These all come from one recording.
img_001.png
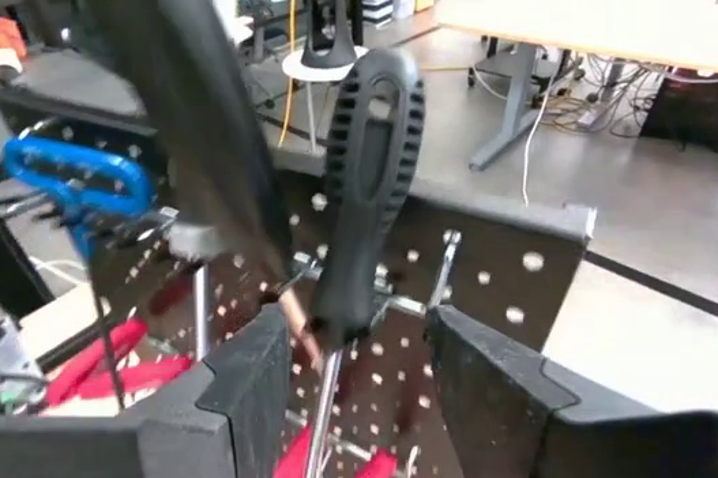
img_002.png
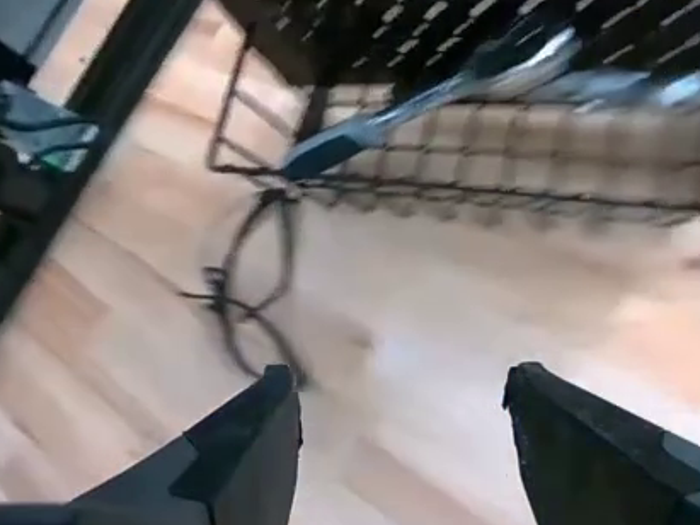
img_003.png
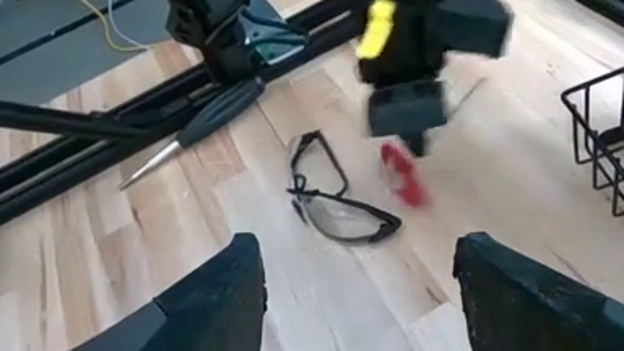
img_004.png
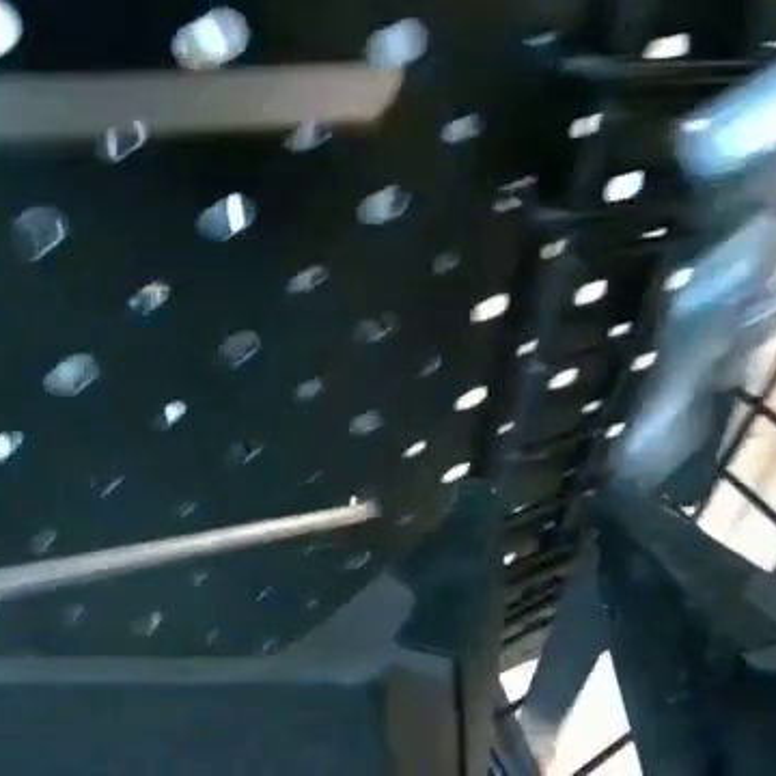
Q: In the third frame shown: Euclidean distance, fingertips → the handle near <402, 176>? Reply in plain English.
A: The fingertips are 38.7 cm from the handle near <402, 176>.
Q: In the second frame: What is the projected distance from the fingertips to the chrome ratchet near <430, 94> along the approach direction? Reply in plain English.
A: 21.9 cm or so.
